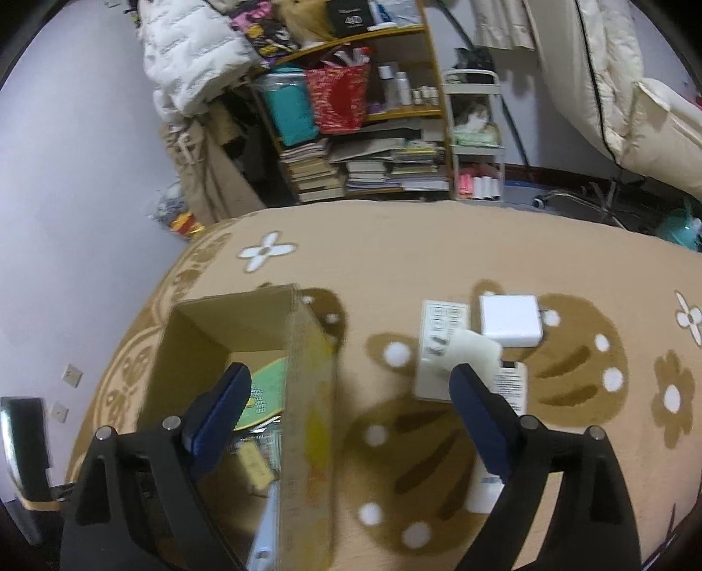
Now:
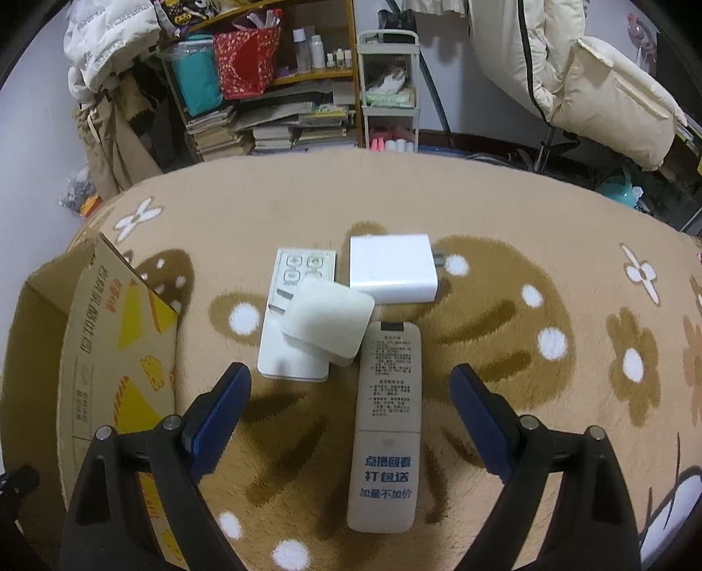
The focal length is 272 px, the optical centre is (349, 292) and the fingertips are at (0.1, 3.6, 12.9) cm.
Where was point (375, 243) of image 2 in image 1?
[500, 301]
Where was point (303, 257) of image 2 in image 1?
[444, 308]
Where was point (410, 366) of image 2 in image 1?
[521, 393]
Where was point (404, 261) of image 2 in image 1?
[519, 315]
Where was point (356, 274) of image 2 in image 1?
[489, 326]
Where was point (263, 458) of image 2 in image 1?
[407, 460]
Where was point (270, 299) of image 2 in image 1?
[425, 342]
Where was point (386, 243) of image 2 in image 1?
[507, 302]
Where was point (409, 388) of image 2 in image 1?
[519, 409]
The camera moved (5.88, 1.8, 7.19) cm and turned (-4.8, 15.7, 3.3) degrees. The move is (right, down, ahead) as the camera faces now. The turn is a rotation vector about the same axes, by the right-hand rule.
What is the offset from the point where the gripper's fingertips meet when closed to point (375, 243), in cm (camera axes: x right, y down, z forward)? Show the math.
In image 1: (500, 301)
Lens distortion: too large to triangulate
Depth by eye ≈ 20.2 cm
Right of the camera = (x − centre x) × depth / focal length = (375 − 349) × 20.2 / 272 = 1.9 cm
Down from the camera = (y − centre y) × depth / focal length = (243 − 292) × 20.2 / 272 = -3.6 cm
Offset = (right, down, depth) − fingertips = (1.9, -3.6, 20.2) − (0.1, 3.6, 12.9) = (1.8, -7.2, 7.3) cm
If I closed now, would that point be between the fingertips? no
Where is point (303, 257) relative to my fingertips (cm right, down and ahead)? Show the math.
In image 1: (444, 308)
Lens distortion: too large to triangulate
Depth by eye ≈ 21.4 cm
Right of the camera = (x − centre x) × depth / focal length = (303 − 349) × 21.4 / 272 = -3.6 cm
Down from the camera = (y − centre y) × depth / focal length = (257 − 292) × 21.4 / 272 = -2.8 cm
Offset = (right, down, depth) − fingertips = (-3.6, -2.8, 21.4) − (0.1, 3.6, 12.9) = (-3.7, -6.4, 8.5) cm
If I closed now, would that point be between the fingertips? no
